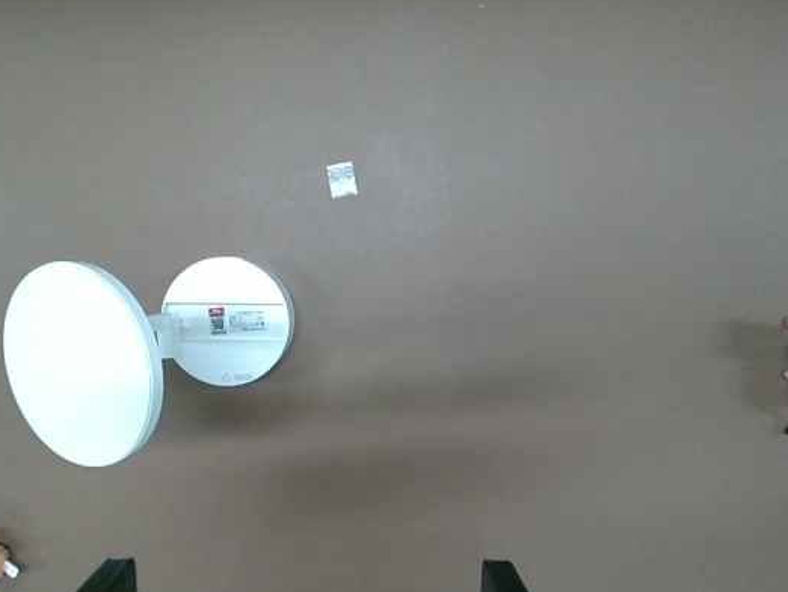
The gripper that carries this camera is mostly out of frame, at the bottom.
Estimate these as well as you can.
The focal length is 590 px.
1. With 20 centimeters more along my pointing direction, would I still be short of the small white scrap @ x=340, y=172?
yes
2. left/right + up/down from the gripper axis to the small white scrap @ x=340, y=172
right by 0.3 centimeters, up by 19.3 centimeters
